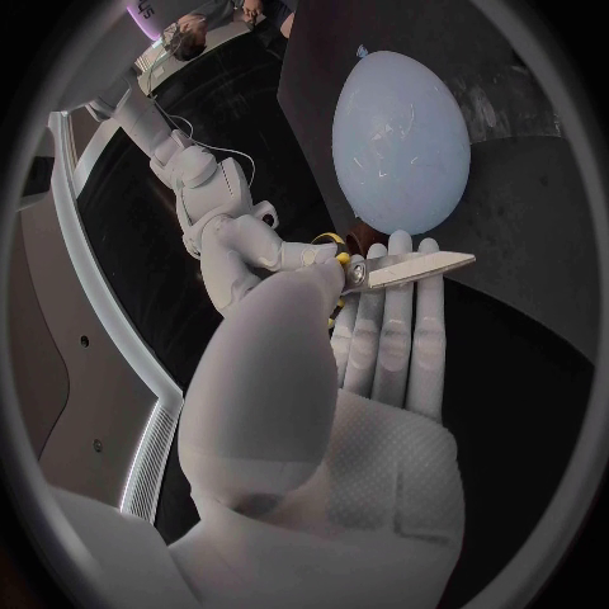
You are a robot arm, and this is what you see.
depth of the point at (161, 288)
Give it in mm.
1035
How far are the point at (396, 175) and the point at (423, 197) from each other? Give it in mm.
33
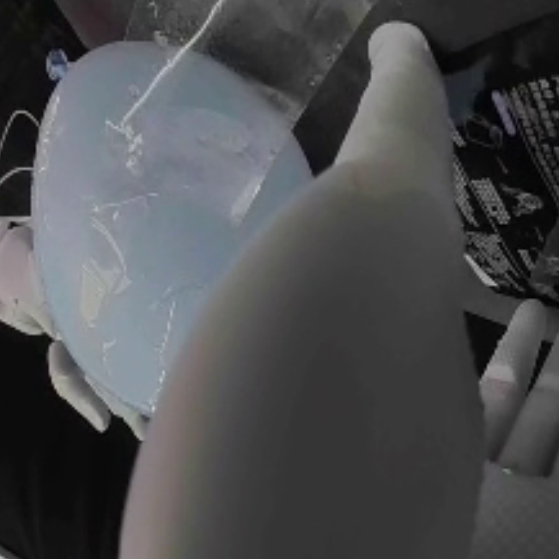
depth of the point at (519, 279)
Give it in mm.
139
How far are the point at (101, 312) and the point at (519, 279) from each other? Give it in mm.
211
